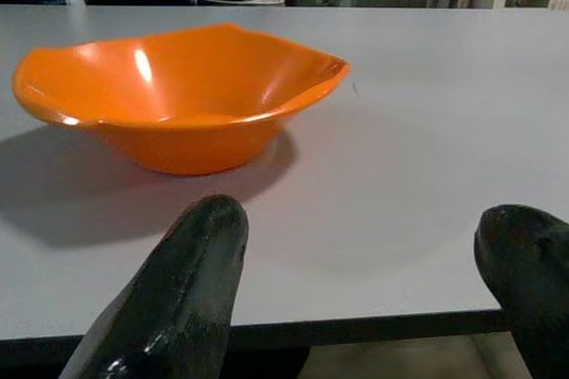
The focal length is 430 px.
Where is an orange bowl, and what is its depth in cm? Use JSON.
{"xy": [191, 112], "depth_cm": 33.6}
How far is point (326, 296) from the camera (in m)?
0.20
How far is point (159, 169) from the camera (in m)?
0.27
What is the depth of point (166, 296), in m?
0.06
